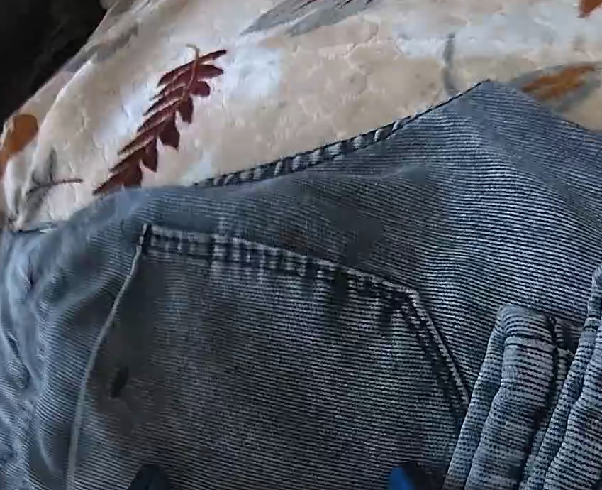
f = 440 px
Depth estimate for the grey-blue denim pants at x=339, y=353, please. Answer in centimetres. Leave out the unit.
11.6
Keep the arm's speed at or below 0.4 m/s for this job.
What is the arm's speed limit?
The arm's speed limit is 0.4 m/s.
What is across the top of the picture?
It is a cream fabric, like a bedspread, printed with red, orange and grey leaves.
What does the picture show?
A grey-blue ribbed or denim-like garment with a stitched pocket lies on cream fabric printed with leaves, with the gripper's tips just visible at the bottom edge.
Is the surface at x=73, y=154 or the surface at x=227, y=251 the nearer one?
surface at x=227, y=251
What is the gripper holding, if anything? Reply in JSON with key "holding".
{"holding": null}
Report the depth value at the cream leaf-print blanket at x=408, y=33. Answer in centimetres. Leave out the unit.
19.5
